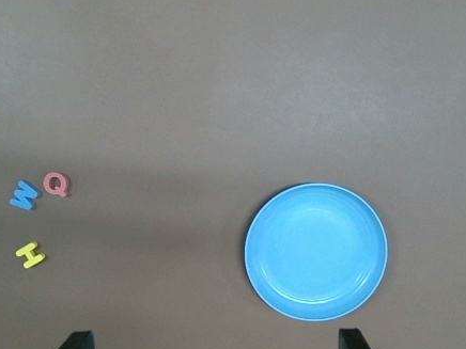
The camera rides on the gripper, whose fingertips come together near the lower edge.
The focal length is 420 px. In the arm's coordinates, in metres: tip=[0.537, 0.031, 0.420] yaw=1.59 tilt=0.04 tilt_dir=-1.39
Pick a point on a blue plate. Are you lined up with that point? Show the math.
Blue plate: pixel (317, 241)
Going straight down, the gripper lands at: (245, 190)
Error right in the picture ≈ 0.102 m
Error up in the picture ≈ -0.074 m
Picture right, in the arm's axes = (cos(yaw), sin(yaw)) = (cos(1.59), sin(1.59)) = (-0.019, 1.000)
Picture up, in the arm's axes = (-sin(yaw), cos(yaw)) = (-1.000, -0.019)
Move = error right × picture right + error up × picture up = 0.102 × (-0.019, 1.000) + (-0.074) × (-1.000, -0.019) = (0.072, 0.103) m
Target = tip + move = (0.537, 0.031) + (0.072, 0.103) = (0.609, 0.134) m
Distance to move = √(0.072² + 0.103²) = 0.126 m
Lined up (within 0.02 m)? 0.126 ≥ 0.02, so no
